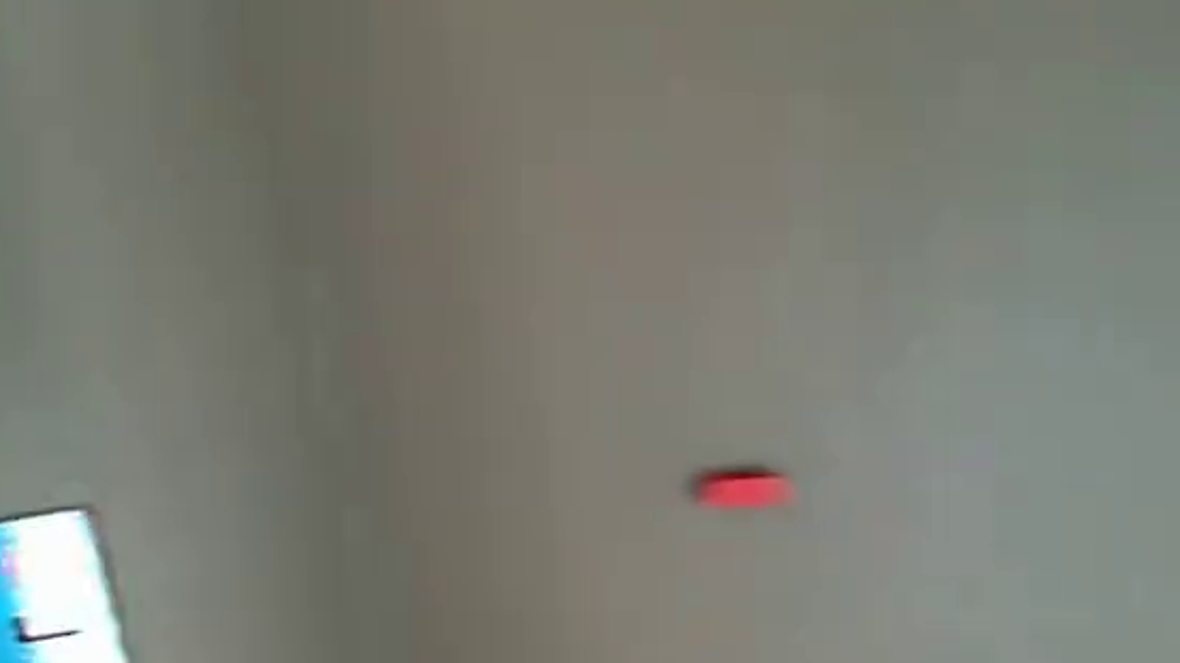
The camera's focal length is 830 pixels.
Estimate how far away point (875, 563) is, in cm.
38.0
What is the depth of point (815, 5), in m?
0.34
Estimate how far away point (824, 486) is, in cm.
37.5
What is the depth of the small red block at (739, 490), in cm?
37.6
